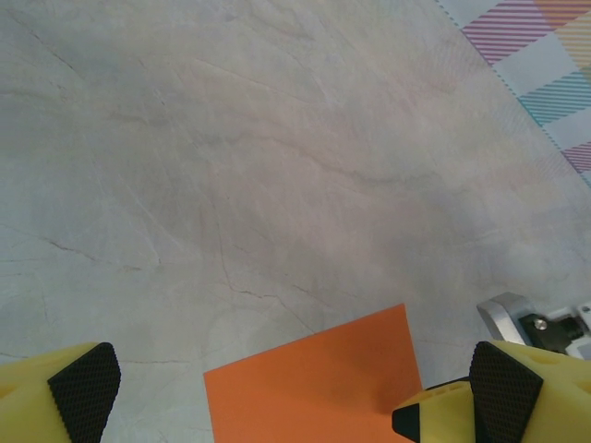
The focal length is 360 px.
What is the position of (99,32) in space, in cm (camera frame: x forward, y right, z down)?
(21.6, -11.5, -11.4)

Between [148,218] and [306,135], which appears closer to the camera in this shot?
[148,218]

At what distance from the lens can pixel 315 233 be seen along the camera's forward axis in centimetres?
28.1

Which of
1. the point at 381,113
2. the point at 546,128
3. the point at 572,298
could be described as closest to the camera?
the point at 381,113

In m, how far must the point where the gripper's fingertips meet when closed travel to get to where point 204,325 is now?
0.136

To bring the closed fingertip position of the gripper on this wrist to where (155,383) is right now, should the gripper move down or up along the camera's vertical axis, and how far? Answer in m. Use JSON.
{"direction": "down", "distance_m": 0.051}

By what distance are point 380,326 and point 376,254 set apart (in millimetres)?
61

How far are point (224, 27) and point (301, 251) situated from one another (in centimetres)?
17.9

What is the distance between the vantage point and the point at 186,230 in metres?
0.222

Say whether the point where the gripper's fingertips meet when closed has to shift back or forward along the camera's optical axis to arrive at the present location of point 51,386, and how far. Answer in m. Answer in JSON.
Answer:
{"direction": "back", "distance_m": 0.024}

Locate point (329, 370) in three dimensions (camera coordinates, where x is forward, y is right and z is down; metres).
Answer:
(0.262, 0.028, 0.107)

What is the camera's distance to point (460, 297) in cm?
37.7

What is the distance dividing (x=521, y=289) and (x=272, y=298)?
377 mm

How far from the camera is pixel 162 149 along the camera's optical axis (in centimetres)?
22.4

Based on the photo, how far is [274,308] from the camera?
24.6 cm

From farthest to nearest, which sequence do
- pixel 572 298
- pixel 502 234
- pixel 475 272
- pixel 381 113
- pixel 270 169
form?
pixel 572 298 > pixel 502 234 > pixel 475 272 > pixel 381 113 > pixel 270 169

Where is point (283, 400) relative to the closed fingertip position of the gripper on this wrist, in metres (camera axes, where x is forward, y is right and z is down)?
(0.143, -0.006, 0.081)

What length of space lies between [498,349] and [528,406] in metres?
0.013

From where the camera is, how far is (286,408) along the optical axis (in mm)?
236

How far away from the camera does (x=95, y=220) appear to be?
19.4cm

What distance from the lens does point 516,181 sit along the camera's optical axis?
1.712 ft

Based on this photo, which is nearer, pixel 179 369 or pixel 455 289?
pixel 179 369

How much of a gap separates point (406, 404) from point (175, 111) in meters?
0.266

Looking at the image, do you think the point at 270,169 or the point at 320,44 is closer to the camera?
the point at 270,169

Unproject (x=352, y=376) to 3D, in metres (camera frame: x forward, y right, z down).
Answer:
(0.273, 0.047, 0.116)

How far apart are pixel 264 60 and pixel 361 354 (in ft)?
0.804

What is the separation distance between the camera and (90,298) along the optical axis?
0.185 metres
